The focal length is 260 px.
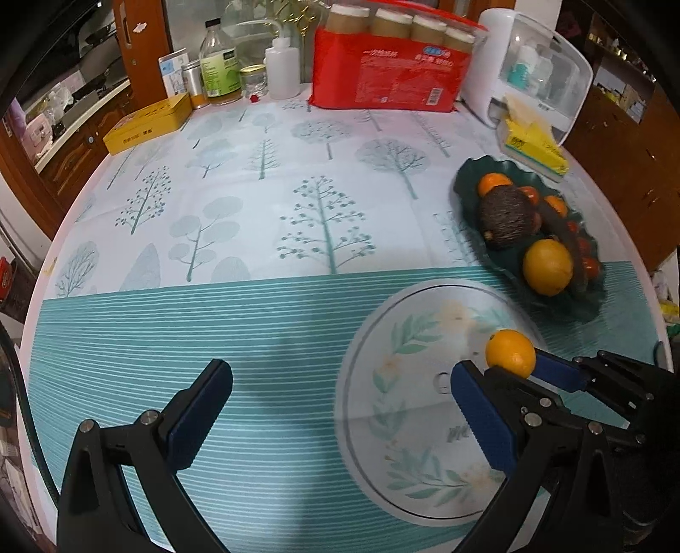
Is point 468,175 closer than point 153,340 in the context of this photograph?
No

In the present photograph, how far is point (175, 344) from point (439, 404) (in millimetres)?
205

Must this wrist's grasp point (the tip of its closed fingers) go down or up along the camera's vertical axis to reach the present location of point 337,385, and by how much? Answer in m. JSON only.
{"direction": "down", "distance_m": 0.031}

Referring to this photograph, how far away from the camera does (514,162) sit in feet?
0.917

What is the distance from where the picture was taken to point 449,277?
215 millimetres

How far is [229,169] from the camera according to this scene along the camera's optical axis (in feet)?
0.904

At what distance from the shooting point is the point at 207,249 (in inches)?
8.57

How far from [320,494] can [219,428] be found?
8.2cm

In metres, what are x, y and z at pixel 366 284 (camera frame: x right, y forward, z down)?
(0.023, 0.207, -0.003)

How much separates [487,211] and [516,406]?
7.51 inches

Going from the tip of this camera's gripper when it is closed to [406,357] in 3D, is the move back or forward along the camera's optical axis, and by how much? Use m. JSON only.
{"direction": "forward", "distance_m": 0.050}

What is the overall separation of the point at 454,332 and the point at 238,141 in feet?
1.167

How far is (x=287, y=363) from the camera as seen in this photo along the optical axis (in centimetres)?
17.5

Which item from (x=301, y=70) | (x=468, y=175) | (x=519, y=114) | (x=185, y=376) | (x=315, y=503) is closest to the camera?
(x=315, y=503)

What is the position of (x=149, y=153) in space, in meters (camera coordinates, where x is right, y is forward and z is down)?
(-0.317, 0.310, -0.226)

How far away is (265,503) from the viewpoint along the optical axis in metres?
0.125

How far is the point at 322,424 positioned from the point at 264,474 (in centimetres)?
5.5

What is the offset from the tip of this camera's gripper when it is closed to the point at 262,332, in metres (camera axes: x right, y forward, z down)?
(-0.055, 0.054, -0.002)

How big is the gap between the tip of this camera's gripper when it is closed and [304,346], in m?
0.057

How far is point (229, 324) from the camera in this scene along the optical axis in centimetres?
18.6

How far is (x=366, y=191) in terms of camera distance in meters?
0.260

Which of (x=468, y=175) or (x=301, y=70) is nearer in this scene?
(x=468, y=175)

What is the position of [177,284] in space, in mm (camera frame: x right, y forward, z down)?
(-142, 199, -3)

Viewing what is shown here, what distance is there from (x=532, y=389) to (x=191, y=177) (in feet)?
1.258

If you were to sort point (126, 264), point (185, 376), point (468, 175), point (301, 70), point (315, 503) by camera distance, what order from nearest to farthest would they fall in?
point (315, 503), point (185, 376), point (126, 264), point (468, 175), point (301, 70)

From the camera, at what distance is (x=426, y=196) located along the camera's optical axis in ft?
0.863
